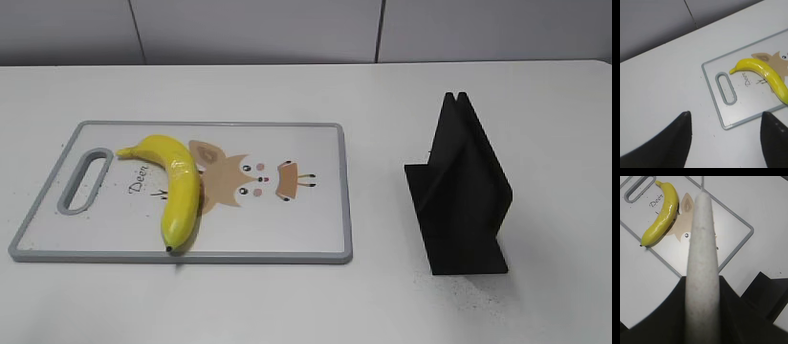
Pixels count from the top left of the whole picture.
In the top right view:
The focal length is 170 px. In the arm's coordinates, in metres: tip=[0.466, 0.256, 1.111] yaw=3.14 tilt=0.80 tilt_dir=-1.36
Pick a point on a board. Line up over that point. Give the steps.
Board: pixel (725, 120)
Where the gripper would land: (751, 145)
Error right in the picture: about -0.063 m
Error up in the picture: about 0.058 m
Picture right, in the arm's axes = (cos(yaw), sin(yaw)) = (cos(3.14), sin(3.14)) = (-1.000, 0.002)
Picture up, in the arm's axes = (-sin(yaw), cos(yaw)) = (-0.002, -1.000)
Move = error right * picture right + error up * picture up = -0.063 * (-1.000, 0.002) + 0.058 * (-0.002, -1.000) = (0.063, -0.058) m
Goal = tip + move = (0.466, 0.256) + (0.063, -0.058) = (0.529, 0.198) m
Distance to move = sqrt(0.063^2 + (-0.058)^2) = 0.086 m
Lined up before the move (within 0.02 m)? 0.086 >= 0.02, so no
